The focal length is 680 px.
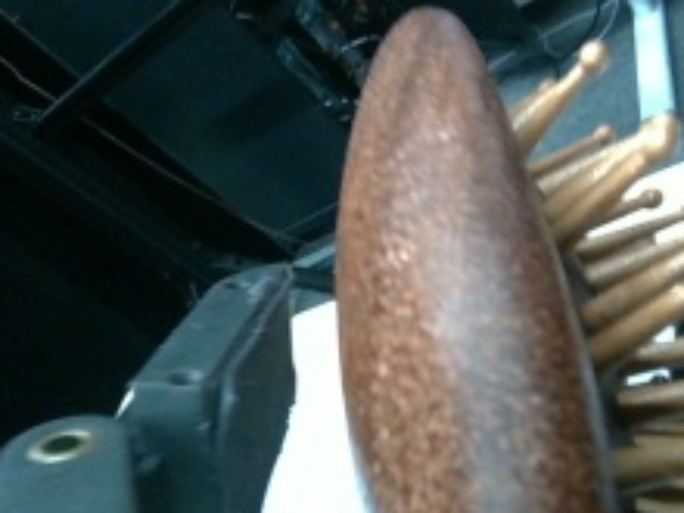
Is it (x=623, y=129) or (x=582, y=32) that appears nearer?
(x=623, y=129)

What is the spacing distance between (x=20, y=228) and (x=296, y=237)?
24.20 inches

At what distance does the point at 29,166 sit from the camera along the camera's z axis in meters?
1.364

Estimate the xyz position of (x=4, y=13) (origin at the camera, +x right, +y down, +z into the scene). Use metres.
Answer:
(-0.633, -0.460, 1.374)

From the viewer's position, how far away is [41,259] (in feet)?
4.803

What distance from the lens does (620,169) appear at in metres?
0.059

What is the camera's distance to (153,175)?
1511 mm

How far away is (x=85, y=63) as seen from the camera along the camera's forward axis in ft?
4.741

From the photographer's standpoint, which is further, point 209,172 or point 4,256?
point 209,172

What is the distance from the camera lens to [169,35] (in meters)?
1.118

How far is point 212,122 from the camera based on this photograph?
155.2 cm

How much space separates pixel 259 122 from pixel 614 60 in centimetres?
81.8

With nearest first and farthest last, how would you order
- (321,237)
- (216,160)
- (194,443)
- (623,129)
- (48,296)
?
(194,443)
(623,129)
(48,296)
(216,160)
(321,237)

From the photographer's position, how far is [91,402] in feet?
4.802

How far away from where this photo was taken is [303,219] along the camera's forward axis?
174.3 centimetres

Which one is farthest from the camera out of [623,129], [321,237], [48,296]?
[321,237]

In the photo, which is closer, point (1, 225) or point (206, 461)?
point (206, 461)

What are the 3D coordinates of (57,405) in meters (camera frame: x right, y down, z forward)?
(-0.554, 0.296, 1.402)

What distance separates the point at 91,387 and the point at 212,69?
28.03 inches

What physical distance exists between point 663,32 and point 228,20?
911mm

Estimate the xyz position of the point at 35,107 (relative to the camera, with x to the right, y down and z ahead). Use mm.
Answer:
(-575, -283, 1368)

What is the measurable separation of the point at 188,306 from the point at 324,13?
85.1cm

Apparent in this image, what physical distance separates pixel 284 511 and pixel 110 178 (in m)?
1.224
